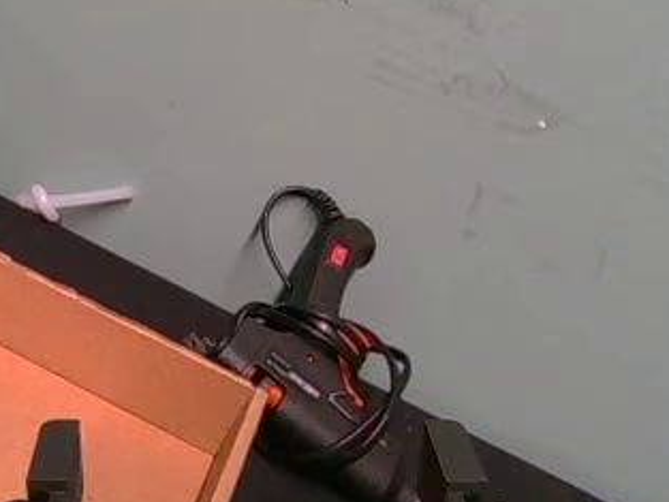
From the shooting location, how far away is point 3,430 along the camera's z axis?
0.305m

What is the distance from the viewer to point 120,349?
333mm

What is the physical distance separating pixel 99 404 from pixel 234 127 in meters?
0.148

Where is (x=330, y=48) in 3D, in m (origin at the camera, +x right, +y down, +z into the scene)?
(-0.002, -0.093, 0.383)

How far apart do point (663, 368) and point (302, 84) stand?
0.699 feet

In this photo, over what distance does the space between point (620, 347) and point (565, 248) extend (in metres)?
0.055

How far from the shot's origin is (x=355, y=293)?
42.9cm

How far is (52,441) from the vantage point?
16.9 cm

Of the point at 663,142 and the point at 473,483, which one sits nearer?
the point at 473,483

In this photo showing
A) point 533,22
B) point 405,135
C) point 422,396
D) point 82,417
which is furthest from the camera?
point 422,396

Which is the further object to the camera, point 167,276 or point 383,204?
point 167,276

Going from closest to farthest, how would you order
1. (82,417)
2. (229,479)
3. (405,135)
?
(229,479), (82,417), (405,135)

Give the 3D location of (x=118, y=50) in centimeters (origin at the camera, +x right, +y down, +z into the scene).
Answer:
(-10.6, -9.9, 40.1)

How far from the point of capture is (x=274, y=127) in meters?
0.403

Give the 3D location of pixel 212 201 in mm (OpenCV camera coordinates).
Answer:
(-62, -25, 425)

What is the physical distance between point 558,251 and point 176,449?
19.4 centimetres

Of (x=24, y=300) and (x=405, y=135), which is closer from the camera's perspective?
(x=24, y=300)

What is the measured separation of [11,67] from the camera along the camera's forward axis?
0.416m

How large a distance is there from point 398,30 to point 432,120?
4.4 centimetres

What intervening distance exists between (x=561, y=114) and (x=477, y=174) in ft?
0.145

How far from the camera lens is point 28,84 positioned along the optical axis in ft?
1.370

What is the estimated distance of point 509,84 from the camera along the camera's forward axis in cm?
37.5

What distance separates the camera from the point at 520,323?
1.377ft
